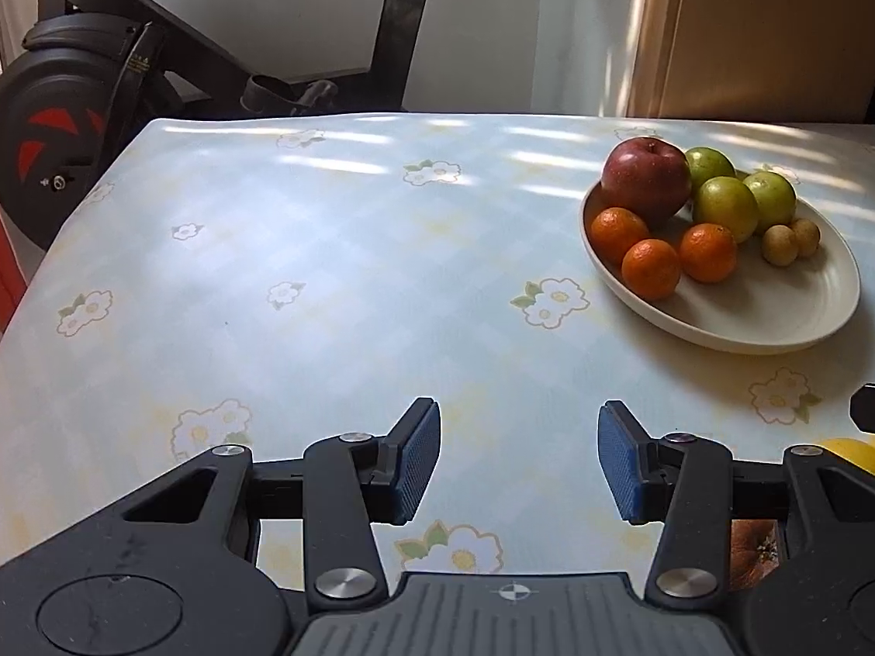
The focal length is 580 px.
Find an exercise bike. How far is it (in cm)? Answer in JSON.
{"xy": [89, 81], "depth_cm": 70.1}
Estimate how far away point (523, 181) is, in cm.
44.7
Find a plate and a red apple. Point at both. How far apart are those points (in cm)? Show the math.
Plate: pixel (766, 312), depth ≈ 34.3 cm
Red apple: pixel (645, 178), depth ≈ 36.0 cm
Gap across the image ≈ 11.4 cm
Depth gap = 36.0 − 34.3 = 1.7 cm
Total distance = √(gap across the image² + depth gap²) = √(11.4² + 1.7²) = 11.5 cm
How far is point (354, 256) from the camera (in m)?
0.365
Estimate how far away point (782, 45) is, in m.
0.562
